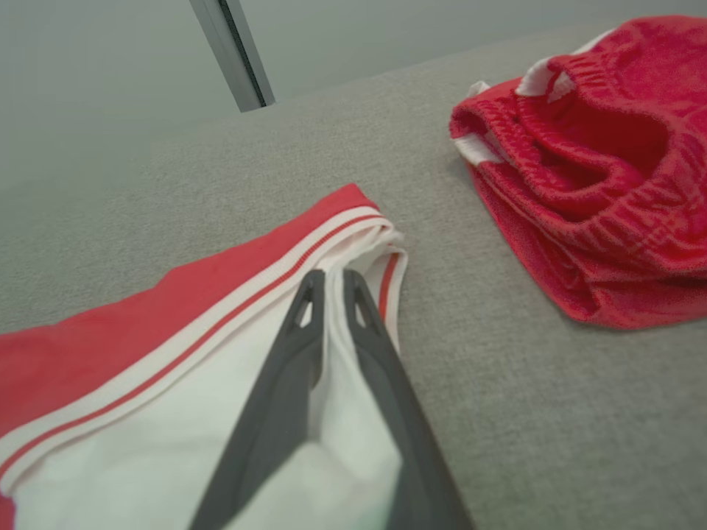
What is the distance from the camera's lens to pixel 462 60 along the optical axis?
0.304 meters

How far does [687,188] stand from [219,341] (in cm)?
14.8

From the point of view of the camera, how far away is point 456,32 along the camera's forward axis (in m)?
0.560

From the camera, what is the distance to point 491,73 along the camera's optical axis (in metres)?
0.270

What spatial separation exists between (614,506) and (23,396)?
0.198 meters

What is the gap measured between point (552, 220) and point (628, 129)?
0.040m

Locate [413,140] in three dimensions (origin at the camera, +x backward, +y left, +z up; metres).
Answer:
(-0.218, -0.035, 0.074)

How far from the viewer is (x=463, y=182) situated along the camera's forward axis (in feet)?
0.601

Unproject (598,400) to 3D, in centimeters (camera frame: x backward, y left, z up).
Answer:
(-11.3, -7.5, -4.2)

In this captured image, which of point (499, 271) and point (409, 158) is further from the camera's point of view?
point (409, 158)

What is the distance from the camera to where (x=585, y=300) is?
129 mm

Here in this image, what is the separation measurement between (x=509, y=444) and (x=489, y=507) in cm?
1.9

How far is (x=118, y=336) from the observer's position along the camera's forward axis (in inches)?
5.51

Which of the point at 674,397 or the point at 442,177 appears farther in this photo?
the point at 442,177

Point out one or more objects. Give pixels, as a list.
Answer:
- white fabric [163,412]

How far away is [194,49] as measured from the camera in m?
0.536

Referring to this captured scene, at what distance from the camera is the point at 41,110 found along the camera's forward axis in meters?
0.563
